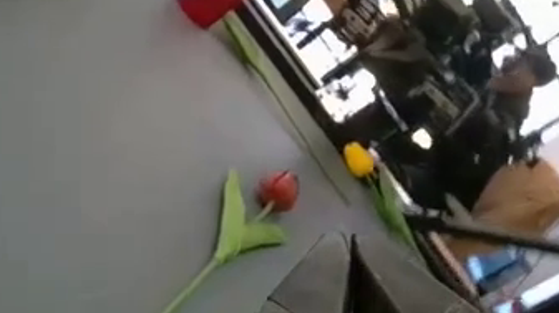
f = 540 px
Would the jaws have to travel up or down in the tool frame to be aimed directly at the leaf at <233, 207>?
down
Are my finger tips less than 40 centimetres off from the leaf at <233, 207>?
yes
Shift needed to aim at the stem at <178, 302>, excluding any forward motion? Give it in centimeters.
left 8.0, down 12.3
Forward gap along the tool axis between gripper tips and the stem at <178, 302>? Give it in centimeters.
16.6
